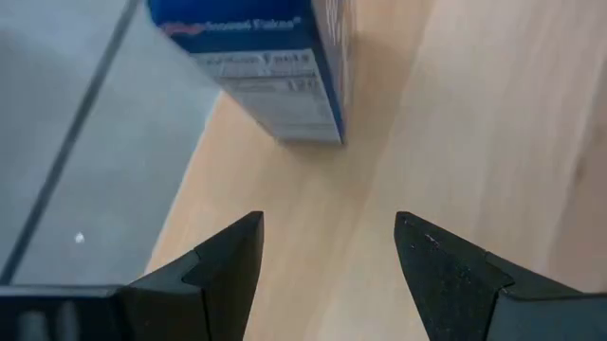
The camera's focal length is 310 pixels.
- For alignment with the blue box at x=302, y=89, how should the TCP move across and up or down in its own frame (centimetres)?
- It's 1.1 cm left and 4.6 cm up in the gripper's frame.
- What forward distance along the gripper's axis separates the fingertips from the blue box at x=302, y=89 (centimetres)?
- Estimated 2.0 cm.
